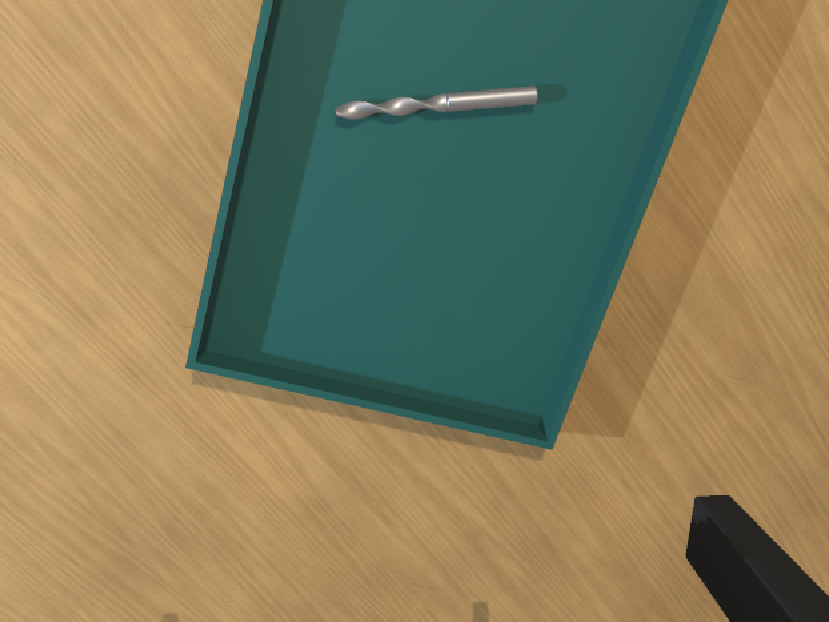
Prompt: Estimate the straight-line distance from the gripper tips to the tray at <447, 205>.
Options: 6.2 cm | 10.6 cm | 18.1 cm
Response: 18.1 cm

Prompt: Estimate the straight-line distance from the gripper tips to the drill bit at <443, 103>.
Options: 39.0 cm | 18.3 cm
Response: 18.3 cm

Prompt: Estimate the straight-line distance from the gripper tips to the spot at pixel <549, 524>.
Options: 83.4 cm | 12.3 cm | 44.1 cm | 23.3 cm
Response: 23.3 cm

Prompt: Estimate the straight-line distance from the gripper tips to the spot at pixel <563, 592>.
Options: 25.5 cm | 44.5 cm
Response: 25.5 cm

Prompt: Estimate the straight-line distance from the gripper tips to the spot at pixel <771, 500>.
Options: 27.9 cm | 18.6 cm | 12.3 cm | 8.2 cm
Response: 27.9 cm

